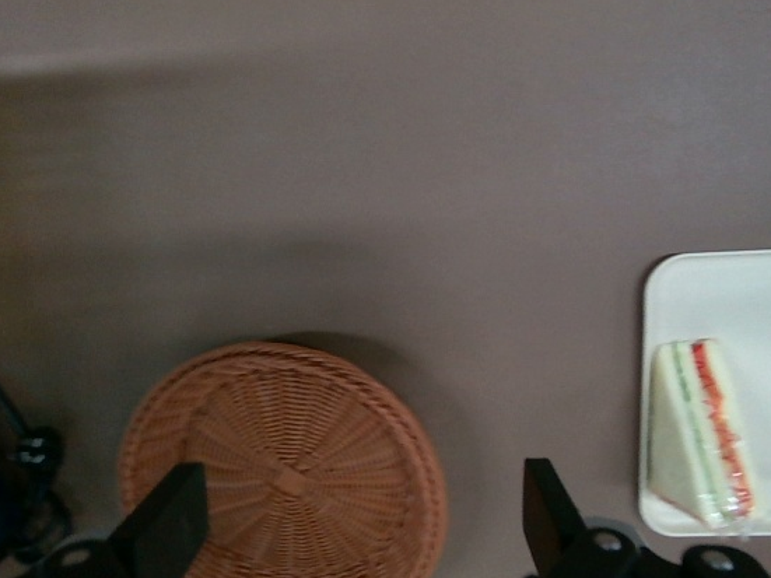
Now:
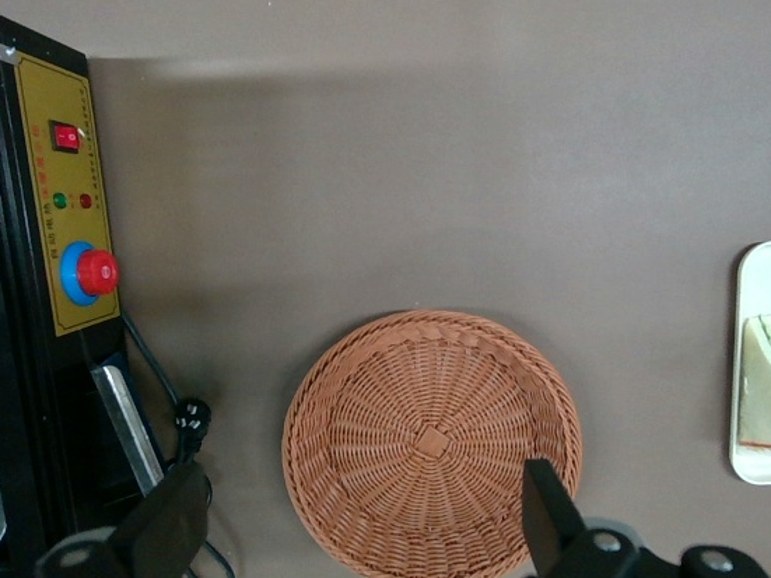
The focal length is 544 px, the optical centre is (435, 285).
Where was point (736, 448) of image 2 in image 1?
[647, 494]
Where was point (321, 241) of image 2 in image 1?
[157, 258]
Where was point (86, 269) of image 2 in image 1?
out of view
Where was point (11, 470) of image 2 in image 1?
out of view
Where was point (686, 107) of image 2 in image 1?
[575, 88]
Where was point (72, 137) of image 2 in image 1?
out of view
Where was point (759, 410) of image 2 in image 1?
[665, 458]
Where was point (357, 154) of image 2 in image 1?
[188, 159]
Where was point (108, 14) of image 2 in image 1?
out of view
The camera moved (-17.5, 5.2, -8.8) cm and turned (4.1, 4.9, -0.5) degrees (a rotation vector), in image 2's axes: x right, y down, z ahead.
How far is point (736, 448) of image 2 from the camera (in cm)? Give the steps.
In image 1: (647, 494)
Lens distortion: small
Corrected for the turn = (647, 494) rotated by (-4.1, -4.9, 0.5) degrees = (599, 535)
Disparity in x = 599 − 736 = -137 px
Pixels from centre = 599 − 435 = 164 px
Depth = (focal length × move right − pixels from centre × move ahead) ÷ disparity = (544 × (-17.5) − 164 × (-8.8)) ÷ (-137) = (-9520 − (-1443.2)) ÷ (-137) = -8076.8 ÷ (-137) = 59.0 cm
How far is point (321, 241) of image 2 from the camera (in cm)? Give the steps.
In image 1: (157, 258)
Lens distortion: small
Corrected for the turn = (157, 258) rotated by (-4.1, -4.9, 0.5) degrees = (96, 294)
Disparity in x = 96 − 321 = -225 px
Pixels from centre = 96 − 435 = -339 px
Depth = (focal length × move right − pixels from centre × move ahead) ÷ disparity = (544 × (-17.5) − (-339) × (-8.8)) ÷ (-225) = (-9520 − 2983.2) ÷ (-225) = -12503.2 ÷ (-225) = 55.6 cm
